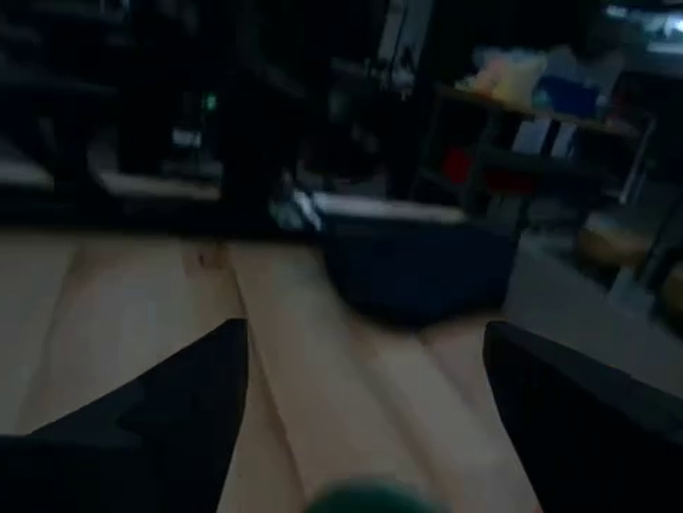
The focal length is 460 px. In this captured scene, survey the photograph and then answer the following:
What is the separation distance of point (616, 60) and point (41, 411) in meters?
4.128

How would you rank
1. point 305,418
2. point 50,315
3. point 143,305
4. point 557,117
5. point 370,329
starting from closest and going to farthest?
point 305,418, point 50,315, point 143,305, point 370,329, point 557,117

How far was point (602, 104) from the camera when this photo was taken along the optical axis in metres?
3.024

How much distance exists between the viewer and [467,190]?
2.955 metres

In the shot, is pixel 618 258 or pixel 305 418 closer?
pixel 305 418

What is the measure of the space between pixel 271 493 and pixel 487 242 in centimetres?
37.7

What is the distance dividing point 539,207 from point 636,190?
73.7 centimetres

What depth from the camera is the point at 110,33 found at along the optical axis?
72.7 centimetres

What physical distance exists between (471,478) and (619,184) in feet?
12.422

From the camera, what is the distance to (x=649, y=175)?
350.2 cm

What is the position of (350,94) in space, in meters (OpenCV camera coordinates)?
(0.006, -0.112, 0.321)

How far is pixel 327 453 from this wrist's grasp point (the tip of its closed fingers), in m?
0.179

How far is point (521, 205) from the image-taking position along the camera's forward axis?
360.0 centimetres

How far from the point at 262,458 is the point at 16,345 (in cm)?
17.3

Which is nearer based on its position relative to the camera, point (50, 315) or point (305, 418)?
point (305, 418)

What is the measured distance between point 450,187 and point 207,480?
3.132m

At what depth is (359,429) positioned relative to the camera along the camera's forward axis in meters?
0.284

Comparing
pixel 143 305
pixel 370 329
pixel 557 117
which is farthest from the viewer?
pixel 557 117

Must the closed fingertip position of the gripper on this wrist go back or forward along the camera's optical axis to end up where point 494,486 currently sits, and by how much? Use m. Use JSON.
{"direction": "forward", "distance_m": 0.158}

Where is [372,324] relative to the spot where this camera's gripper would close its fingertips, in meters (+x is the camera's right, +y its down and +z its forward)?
(0.018, 0.039, 0.291)

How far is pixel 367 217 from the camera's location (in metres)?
0.598

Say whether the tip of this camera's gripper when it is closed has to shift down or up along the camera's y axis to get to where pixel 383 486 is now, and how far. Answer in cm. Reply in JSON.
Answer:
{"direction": "down", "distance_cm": 10.5}

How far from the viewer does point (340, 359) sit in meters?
0.346

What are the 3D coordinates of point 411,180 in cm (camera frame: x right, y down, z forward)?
(51.4, -55.7, 341.5)

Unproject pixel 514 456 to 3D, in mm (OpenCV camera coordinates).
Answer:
(109, 126, 293)

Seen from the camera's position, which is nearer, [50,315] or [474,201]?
[50,315]

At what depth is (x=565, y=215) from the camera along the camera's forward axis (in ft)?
11.252
